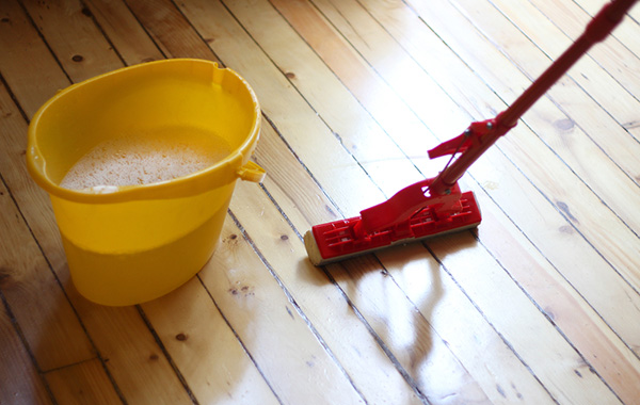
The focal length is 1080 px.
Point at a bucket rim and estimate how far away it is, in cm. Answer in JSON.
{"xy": [156, 188], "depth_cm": 149.8}
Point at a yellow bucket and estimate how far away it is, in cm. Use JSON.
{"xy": [144, 213], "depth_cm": 153.9}
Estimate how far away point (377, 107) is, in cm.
205.1
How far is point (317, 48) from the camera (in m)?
2.12
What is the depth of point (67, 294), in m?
1.71
